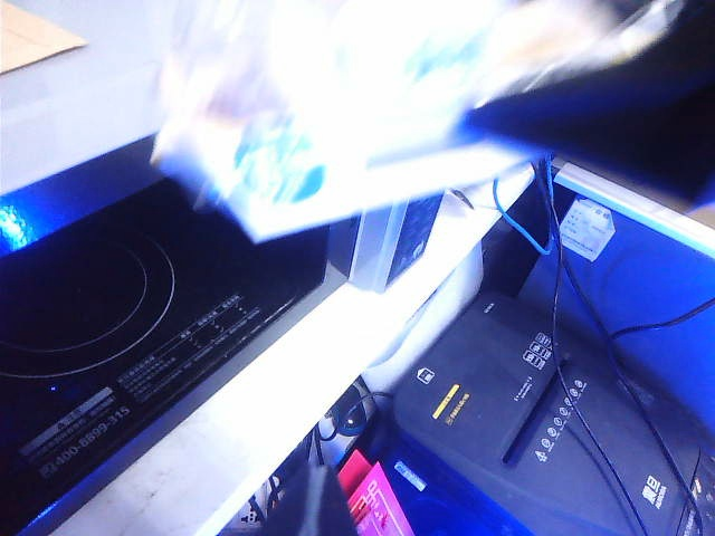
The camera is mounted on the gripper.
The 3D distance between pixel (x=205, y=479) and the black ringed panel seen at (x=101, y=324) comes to 139 mm.
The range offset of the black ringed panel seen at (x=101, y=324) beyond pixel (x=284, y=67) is 248 mm.
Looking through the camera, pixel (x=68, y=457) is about 315 mm away.
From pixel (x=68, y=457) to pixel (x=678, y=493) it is 733 mm.
